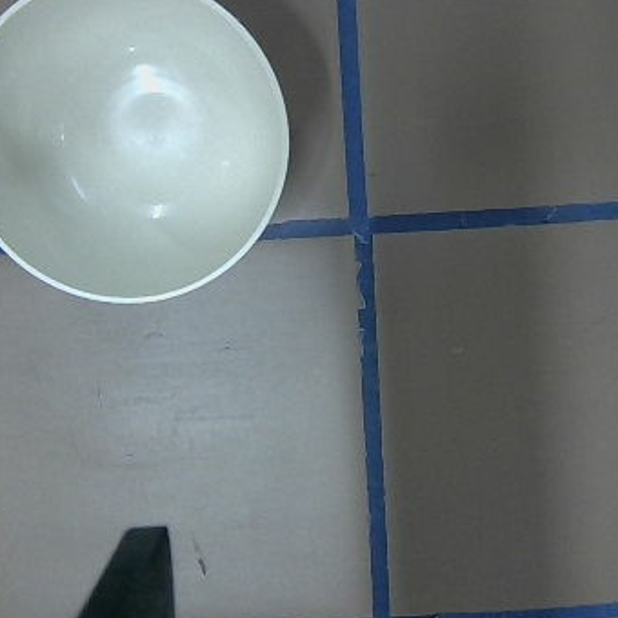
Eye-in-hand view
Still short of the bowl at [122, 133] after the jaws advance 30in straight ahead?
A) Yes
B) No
B)
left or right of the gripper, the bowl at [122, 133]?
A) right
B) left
B)
